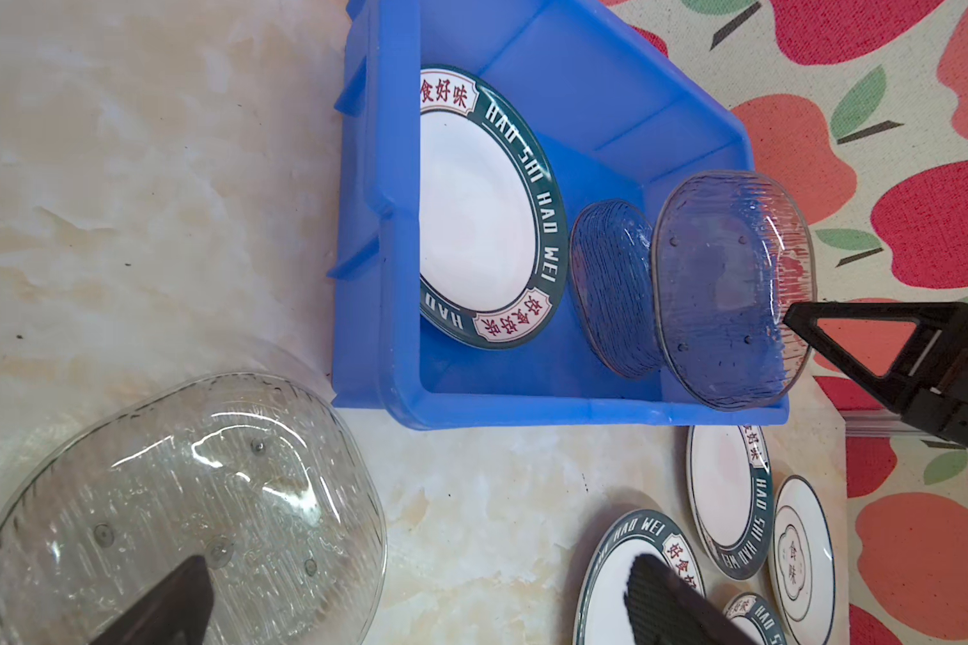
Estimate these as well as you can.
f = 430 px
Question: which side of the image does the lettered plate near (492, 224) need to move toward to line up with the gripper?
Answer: Left.

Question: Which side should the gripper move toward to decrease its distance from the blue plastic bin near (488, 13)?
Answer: Right.

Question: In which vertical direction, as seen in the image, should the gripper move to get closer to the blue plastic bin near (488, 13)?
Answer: Up.

